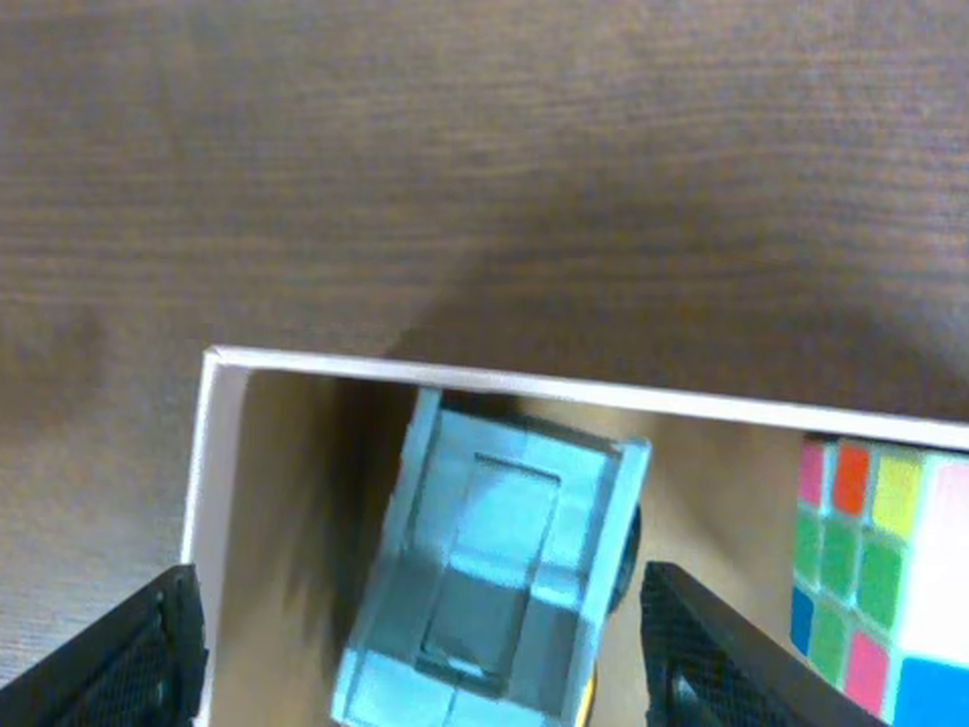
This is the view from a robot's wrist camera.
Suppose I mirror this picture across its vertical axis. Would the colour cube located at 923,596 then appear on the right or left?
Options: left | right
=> left
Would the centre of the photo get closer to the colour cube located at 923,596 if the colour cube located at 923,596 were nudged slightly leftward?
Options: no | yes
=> yes
